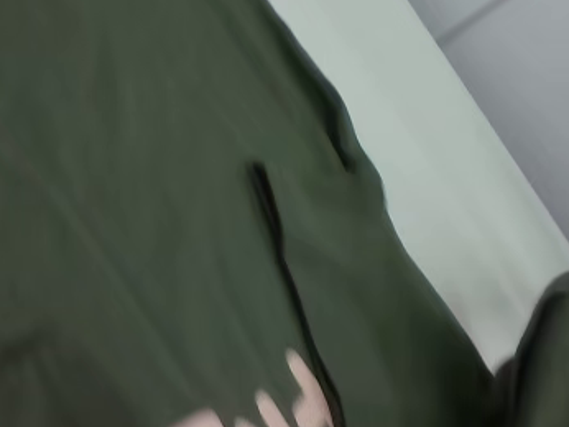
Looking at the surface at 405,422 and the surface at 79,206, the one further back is the surface at 405,422.
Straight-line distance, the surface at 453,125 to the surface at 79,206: 47.3 cm.
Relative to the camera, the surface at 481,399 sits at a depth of 51.9 cm.
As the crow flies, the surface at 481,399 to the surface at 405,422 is 8.5 cm.
